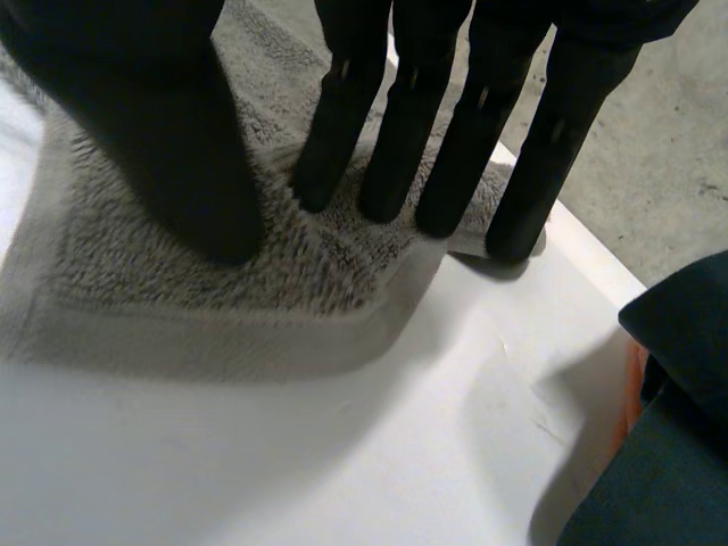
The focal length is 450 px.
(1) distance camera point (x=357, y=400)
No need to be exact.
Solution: 6 inches.
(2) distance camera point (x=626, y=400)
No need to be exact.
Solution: 9 inches.
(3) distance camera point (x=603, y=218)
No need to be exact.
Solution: 20 inches.
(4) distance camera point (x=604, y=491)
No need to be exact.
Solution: 5 inches.
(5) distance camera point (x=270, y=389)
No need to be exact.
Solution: 5 inches.
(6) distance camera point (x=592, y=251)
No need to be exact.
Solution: 17 inches.
